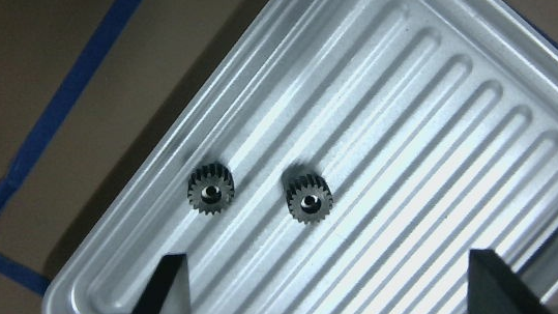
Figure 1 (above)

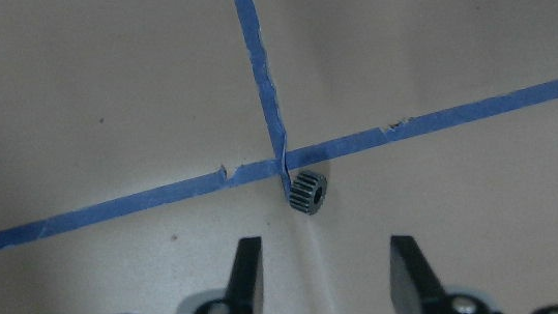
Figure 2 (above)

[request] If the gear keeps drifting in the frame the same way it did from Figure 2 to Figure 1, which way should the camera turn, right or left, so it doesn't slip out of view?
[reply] left
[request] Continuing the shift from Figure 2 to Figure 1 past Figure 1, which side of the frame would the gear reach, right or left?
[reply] left
